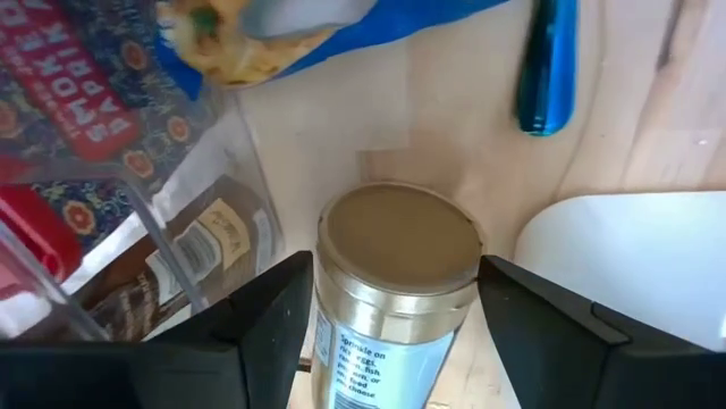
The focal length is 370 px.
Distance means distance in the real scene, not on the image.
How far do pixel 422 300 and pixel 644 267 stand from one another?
12.0 centimetres

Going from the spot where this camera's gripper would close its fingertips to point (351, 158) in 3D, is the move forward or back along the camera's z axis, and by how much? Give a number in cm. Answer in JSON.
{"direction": "forward", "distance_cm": 3.1}

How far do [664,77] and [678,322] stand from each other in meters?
0.118

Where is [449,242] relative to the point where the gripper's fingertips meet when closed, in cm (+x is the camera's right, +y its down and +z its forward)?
(1.6, -0.8, 0.3)

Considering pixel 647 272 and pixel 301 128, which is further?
pixel 647 272

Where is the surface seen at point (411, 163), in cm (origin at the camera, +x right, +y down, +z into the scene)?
(1.8, -1.7, 13.9)

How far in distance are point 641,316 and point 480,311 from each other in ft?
0.236

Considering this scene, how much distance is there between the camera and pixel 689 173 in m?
0.133

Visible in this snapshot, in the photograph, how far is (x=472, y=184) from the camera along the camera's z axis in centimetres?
14.3

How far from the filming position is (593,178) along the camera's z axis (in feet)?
0.451

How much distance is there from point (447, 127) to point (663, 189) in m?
0.086

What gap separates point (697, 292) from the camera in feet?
0.526

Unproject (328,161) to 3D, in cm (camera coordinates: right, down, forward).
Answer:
(-1.3, -1.7, 14.1)

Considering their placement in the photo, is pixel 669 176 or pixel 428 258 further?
pixel 669 176

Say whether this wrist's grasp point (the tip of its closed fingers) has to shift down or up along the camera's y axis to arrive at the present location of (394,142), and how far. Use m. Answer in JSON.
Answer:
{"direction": "up", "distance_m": 0.042}

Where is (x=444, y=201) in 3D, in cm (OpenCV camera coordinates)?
(2.8, -0.2, 13.0)

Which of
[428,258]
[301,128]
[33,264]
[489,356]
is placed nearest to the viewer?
[33,264]

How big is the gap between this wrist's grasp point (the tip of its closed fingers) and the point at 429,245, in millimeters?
12

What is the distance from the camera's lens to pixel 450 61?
0.117 meters

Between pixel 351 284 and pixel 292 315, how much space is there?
20 millimetres

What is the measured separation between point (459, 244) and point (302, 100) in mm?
71

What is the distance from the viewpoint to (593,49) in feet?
0.365

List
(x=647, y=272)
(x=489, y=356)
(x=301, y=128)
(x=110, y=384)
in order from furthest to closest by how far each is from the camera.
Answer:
(x=489, y=356), (x=647, y=272), (x=301, y=128), (x=110, y=384)

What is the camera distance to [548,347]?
0.072 metres

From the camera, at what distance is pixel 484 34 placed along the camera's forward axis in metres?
0.111

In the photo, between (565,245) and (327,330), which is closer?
(327,330)

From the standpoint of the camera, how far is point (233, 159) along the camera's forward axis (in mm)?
134
